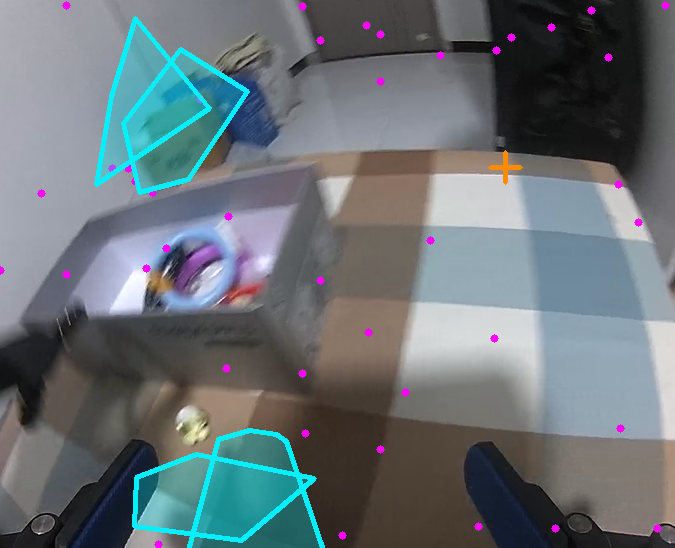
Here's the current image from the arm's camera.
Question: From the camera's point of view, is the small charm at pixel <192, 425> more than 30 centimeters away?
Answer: no

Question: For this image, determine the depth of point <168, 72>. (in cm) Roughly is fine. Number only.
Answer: 119

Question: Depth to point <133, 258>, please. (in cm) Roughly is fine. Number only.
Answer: 26

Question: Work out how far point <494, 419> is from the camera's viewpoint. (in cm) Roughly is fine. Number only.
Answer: 13

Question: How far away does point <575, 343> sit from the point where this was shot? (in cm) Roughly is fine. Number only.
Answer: 14

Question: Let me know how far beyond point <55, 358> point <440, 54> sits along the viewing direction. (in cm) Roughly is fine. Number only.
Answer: 188

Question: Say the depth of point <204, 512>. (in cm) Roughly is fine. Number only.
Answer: 13

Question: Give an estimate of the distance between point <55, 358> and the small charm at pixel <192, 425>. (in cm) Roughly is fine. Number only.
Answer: 8

